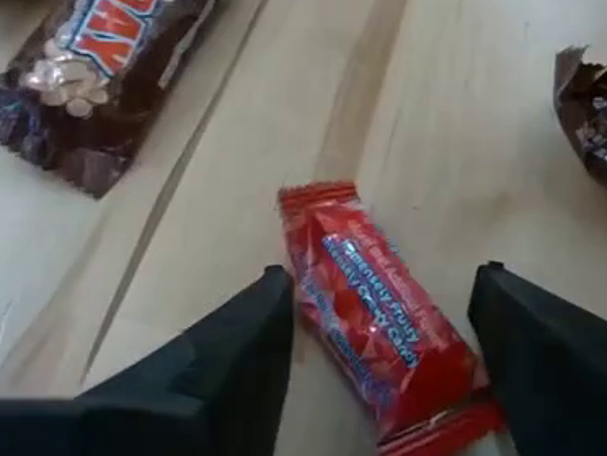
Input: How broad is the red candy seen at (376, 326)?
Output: ~0.8 in
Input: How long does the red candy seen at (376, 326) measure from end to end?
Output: ~2.4 in
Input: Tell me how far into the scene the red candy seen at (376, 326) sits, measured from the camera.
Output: ~3.8 in
